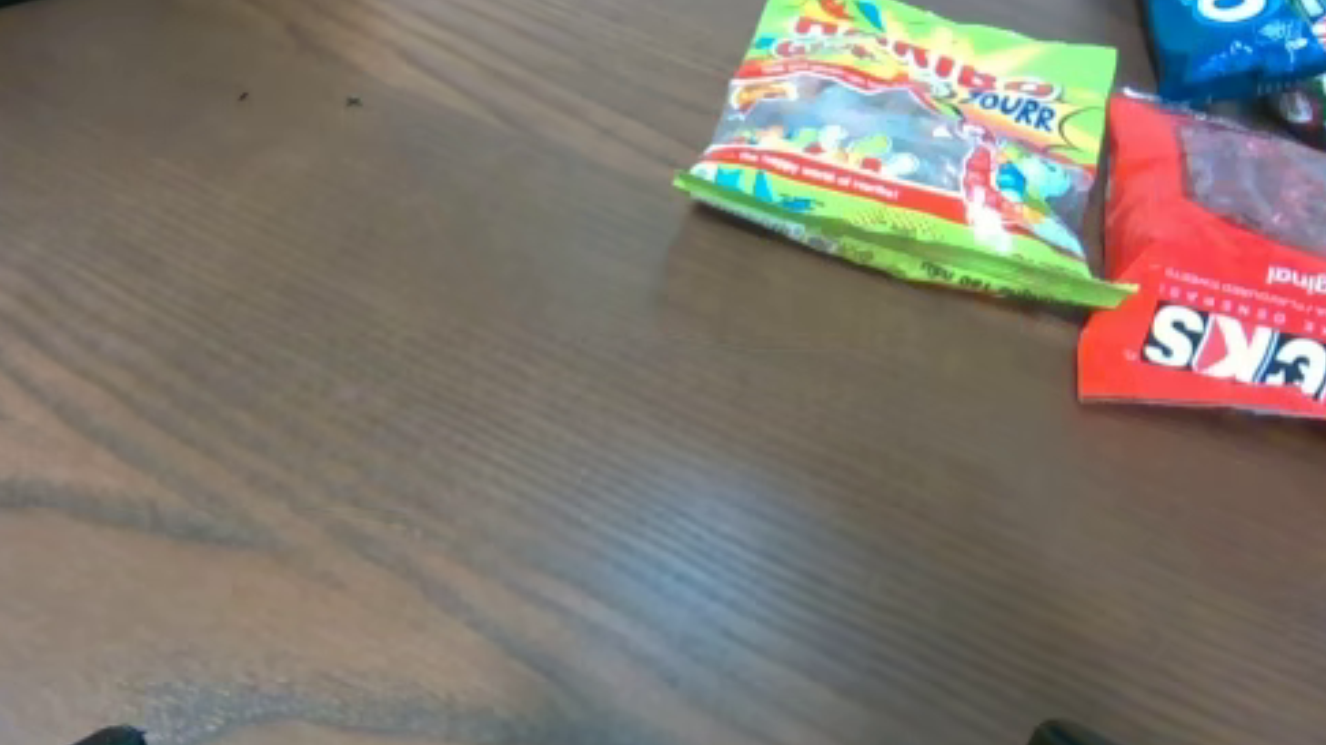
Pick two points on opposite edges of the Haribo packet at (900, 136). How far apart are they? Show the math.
Physical size: about 13.0 cm
Edge pixels: (730, 95), (1093, 184)
Size in the image = sqrt((1093 - 730)^2 + (184 - 95)^2) = 374 px
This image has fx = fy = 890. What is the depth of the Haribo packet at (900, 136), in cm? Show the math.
Depth = focal length * physical size / size in the image = 890 * 13.0 / 374 = 30.9 cm
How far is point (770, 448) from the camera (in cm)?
25.0
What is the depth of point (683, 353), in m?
0.27
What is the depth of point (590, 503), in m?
0.23
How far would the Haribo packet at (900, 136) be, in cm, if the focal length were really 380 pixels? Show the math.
Depth = focal length * physical size / size in the image = 380 * 13.0 / 374 = 13.2 cm
